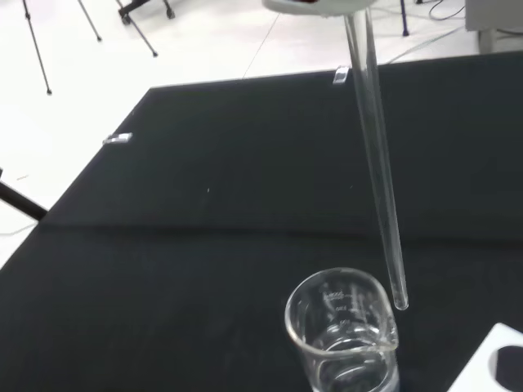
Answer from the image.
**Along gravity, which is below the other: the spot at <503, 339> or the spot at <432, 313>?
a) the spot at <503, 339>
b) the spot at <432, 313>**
b) the spot at <432, 313>

